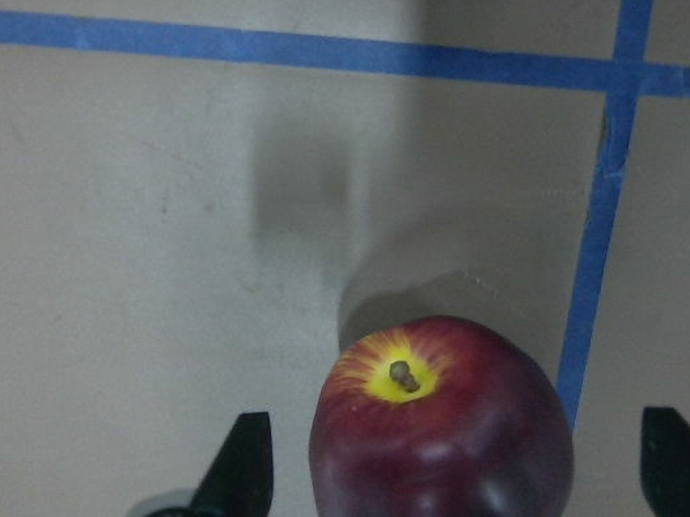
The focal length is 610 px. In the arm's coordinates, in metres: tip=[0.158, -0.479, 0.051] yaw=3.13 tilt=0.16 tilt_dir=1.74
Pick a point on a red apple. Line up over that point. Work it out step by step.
Red apple: at (441, 422)
Where the gripper would land: (450, 407)
Offset right in the image ≈ -0.002 m
Offset up in the image ≈ -0.004 m
Image right, in the arm's axes = (cos(yaw), sin(yaw)) = (cos(3.13), sin(3.13)) = (-1.000, 0.012)
Image up, in the arm's axes = (-sin(yaw), cos(yaw)) = (-0.012, -1.000)
Move = offset right · image right + offset up · image up = -0.002 · (-1.000, 0.012) + (-0.004) · (-0.012, -1.000) = (0.002, 0.004) m
New position = tip + move = (0.158, -0.479) + (0.002, 0.004) = (0.160, -0.475) m
Distance to move = √(0.002² + 0.004²) = 0.004 m
Lined up before moving (within 0.02 m)? 0.004 < 0.02, so yes
